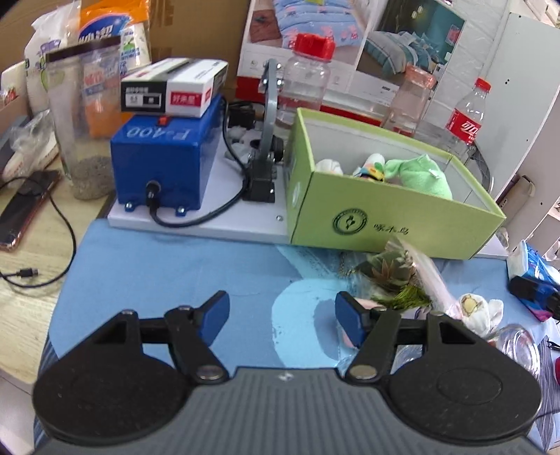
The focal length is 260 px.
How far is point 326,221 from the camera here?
24.4 cm

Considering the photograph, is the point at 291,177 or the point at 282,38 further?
the point at 282,38

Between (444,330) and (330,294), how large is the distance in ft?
0.564

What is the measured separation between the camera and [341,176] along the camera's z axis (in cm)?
20.8

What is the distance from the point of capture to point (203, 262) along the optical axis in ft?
0.801

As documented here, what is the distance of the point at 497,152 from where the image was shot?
0.401 metres

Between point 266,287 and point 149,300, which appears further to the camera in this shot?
point 266,287

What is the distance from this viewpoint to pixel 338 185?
8.46 inches

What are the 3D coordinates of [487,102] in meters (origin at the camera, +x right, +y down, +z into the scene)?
(0.451, -0.295, 0.404)

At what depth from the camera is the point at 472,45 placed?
346mm

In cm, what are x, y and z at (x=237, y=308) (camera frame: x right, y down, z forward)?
(-4.5, 6.7, 22.0)

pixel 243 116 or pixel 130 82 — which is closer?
pixel 130 82

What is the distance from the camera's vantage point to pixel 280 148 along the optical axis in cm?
35.2

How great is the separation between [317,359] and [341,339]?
1.23 inches

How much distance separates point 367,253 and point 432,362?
0.749ft

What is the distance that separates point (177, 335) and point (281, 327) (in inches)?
6.01

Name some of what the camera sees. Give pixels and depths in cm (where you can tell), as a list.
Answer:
- fake plant [396,273]: 22.2 cm
- phone [21,207]
- white plush [480,312]: 22.1 cm
- green soft toy [420,173]: 30.4 cm
- green box [385,224]: 25.3 cm
- blue machine [165,154]: 21.7 cm

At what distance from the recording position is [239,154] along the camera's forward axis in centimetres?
35.0
